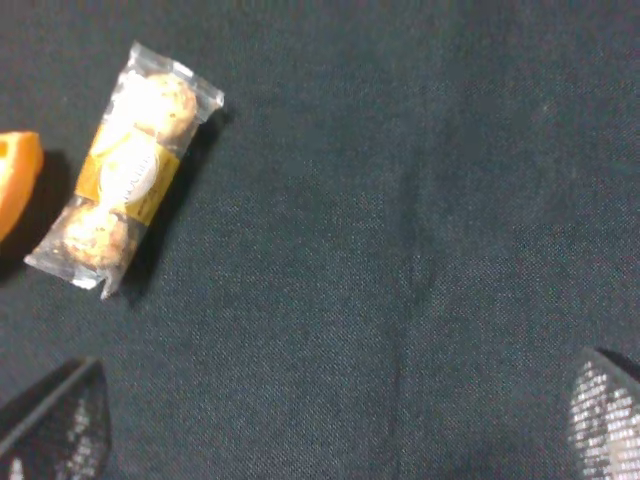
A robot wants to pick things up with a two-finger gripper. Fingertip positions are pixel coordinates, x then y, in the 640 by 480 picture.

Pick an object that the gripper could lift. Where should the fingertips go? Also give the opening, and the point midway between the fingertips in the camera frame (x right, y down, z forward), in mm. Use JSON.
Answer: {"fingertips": [[75, 147], [184, 200]], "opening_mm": 68, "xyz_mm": [-111, -39, 354]}

